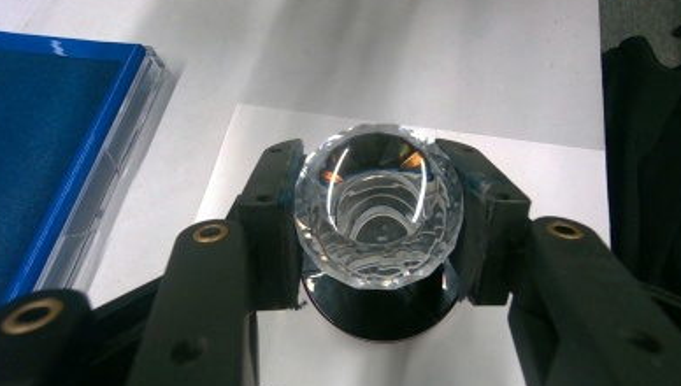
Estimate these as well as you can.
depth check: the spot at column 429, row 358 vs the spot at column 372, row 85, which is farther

spot at column 372, row 85

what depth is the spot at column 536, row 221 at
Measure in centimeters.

7.8

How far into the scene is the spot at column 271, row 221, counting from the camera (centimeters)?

7.9

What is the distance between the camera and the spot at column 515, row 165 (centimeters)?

14.1

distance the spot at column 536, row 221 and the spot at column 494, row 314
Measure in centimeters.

5.7

